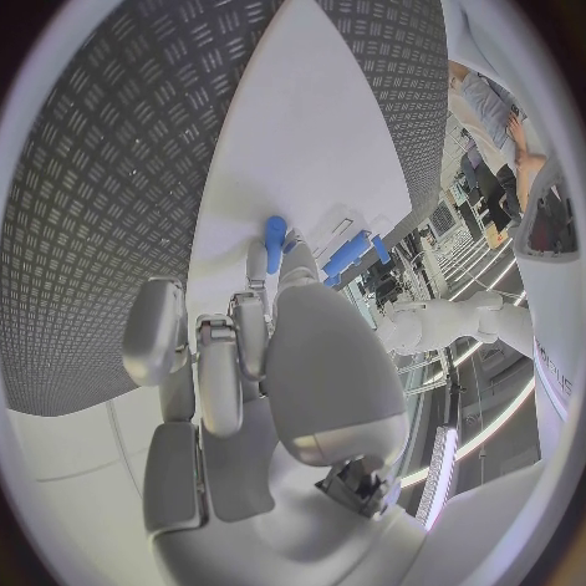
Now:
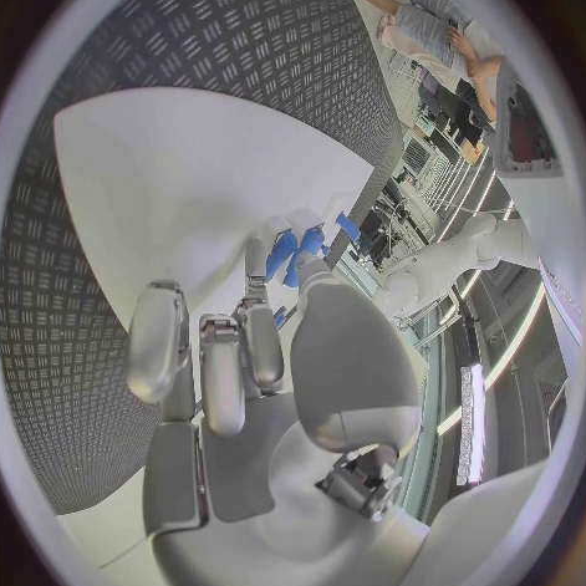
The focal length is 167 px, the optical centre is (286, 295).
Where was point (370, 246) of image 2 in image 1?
[377, 285]
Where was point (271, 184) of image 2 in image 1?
[357, 174]
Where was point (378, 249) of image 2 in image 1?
[385, 290]
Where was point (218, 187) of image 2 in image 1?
[334, 148]
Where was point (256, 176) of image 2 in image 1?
[354, 160]
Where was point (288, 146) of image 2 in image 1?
[379, 152]
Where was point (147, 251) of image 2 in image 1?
[267, 153]
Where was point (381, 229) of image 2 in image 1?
[392, 272]
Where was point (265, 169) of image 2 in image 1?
[361, 159]
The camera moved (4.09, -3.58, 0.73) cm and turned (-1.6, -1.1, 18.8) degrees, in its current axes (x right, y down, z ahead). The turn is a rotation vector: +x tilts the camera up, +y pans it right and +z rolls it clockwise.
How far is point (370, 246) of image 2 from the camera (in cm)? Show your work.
Match in image 1: (377, 285)
Lens distortion: too large to triangulate
Estimated depth ≈ 158.4 cm
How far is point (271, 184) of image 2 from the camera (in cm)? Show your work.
Match in image 1: (357, 174)
Lens distortion: too large to triangulate
Estimated depth ≈ 10.5 cm
